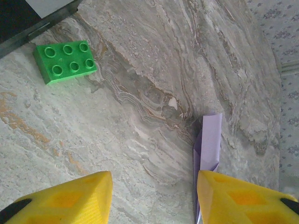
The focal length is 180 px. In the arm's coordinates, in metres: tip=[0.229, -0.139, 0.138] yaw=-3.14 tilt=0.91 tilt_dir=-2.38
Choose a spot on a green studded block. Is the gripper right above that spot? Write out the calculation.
Green studded block: at (66, 62)
Spot straight below the gripper: (69, 158)
Gap right in the image ≈ -0.016 m
Gap up in the image ≈ 0.091 m
Image right, in the arm's axes = (cos(yaw), sin(yaw)) = (cos(-3.14), sin(-3.14)) = (-1.000, -0.002)
Image up, in the arm's axes = (-sin(yaw), cos(yaw)) = (0.002, -1.000)
Move = gap right × image right + gap up × image up = -0.016 × (-1.000, -0.002) + 0.091 × (0.002, -1.000) = (0.016, -0.091) m
New position = tip + move = (0.229, -0.139) + (0.016, -0.091) = (0.245, -0.230) m
Length of the move = √(0.016² + (-0.091)²) = 0.092 m
Lined up (within 0.02 m)? 0.092 ≥ 0.02, so no
